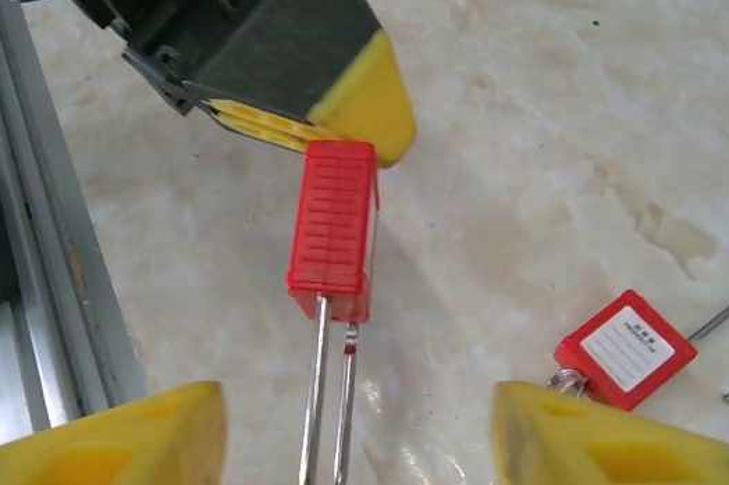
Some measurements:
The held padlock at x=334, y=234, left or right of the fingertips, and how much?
left: 0.6 cm
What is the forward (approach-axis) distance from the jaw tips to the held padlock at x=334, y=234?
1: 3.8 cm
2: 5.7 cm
2: 5.7 cm
